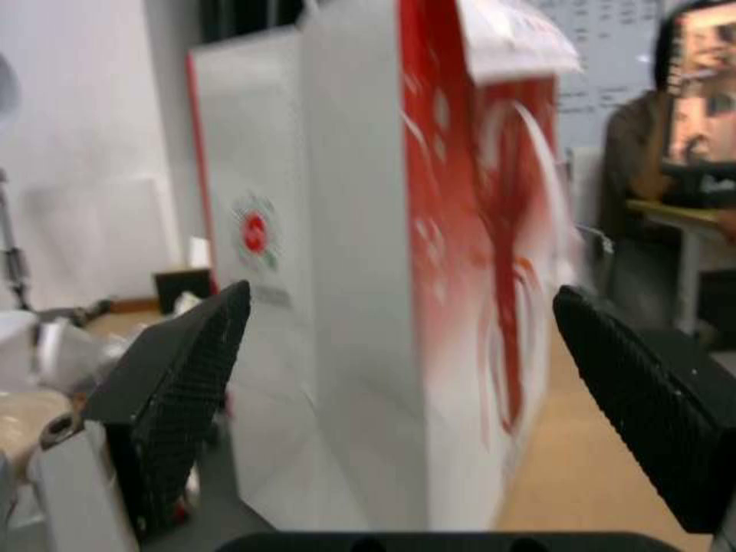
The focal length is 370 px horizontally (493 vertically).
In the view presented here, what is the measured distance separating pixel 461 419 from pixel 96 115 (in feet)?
3.17

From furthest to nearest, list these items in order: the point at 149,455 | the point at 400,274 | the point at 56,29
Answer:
the point at 56,29
the point at 400,274
the point at 149,455

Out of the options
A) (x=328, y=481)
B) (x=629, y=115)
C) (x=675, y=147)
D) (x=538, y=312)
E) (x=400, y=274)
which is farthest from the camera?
(x=629, y=115)

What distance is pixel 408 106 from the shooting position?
0.17 metres

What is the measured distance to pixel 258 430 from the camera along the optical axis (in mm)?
294

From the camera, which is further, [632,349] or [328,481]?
[328,481]

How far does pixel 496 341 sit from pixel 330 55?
0.18 m

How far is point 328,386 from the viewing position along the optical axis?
9.25 inches

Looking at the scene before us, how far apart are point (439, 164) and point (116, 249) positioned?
916 millimetres

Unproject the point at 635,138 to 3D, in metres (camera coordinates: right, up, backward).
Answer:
(1.006, 0.403, -1.385)

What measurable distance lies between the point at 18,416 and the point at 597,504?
56.0 centimetres

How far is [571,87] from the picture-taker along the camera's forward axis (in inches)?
92.04

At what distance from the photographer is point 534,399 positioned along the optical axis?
379 millimetres

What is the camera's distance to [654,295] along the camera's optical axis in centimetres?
124.0

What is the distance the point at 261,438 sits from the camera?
29.3 centimetres

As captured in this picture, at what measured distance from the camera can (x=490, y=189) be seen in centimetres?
23.8

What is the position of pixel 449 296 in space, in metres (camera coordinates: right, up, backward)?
(0.044, -0.007, -0.205)

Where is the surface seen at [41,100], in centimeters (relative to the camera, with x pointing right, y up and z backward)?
(-73.9, 30.6, -82.8)

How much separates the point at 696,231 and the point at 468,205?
49.65 inches

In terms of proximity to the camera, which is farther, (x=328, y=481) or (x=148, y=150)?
(x=148, y=150)

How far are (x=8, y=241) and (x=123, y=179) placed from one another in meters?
0.24

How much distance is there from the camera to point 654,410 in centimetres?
8.2
